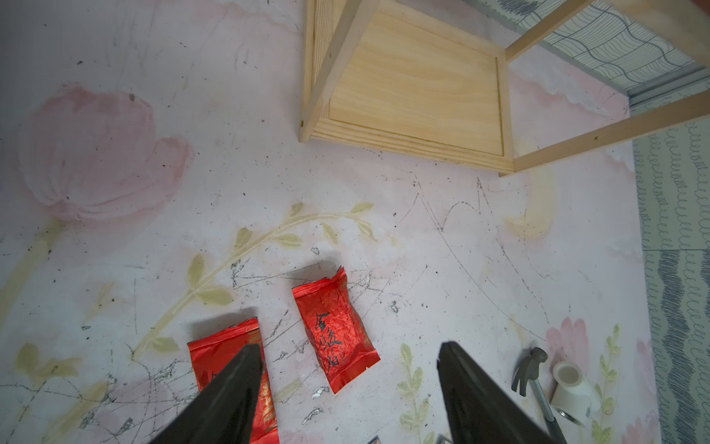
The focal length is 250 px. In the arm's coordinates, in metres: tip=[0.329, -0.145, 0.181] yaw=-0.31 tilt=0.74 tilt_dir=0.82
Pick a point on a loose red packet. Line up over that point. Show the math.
Loose red packet: at (223, 353)
Going straight down, the gripper lands at: (289, 302)
Error right in the picture ≈ -0.054 m
Error up in the picture ≈ -0.034 m
Picture right, in the arm's axes = (cos(yaw), sin(yaw)) = (cos(-0.31), sin(-0.31)) = (0.952, -0.305)
Picture up, in the arm's axes = (-sin(yaw), cos(yaw)) = (0.305, 0.952)
Move = error right × picture right + error up × picture up = -0.054 × (0.952, -0.305) + (-0.034) × (0.305, 0.952) = (-0.062, -0.016) m
New position = tip + move = (0.329, -0.145) + (-0.062, -0.016) = (0.267, -0.161) m
Distance to move = √((-0.062)² + (-0.016)²) = 0.064 m
Already lined up (within 0.02 m)? 0.064 ≥ 0.02, so no
